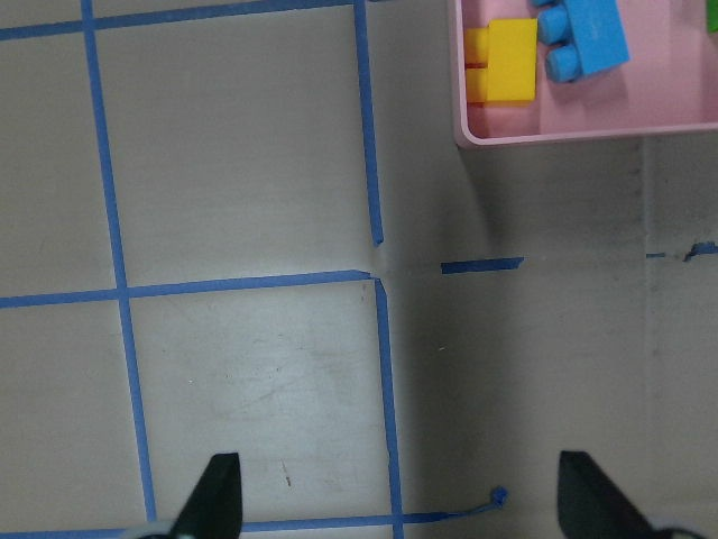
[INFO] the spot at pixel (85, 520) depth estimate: 52.1 cm
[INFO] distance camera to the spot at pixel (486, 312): 48.0 cm
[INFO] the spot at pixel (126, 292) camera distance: 49.3 cm
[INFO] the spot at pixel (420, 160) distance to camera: 46.6 cm
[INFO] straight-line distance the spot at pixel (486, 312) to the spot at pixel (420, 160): 15.2 cm
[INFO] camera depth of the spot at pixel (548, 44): 42.9 cm
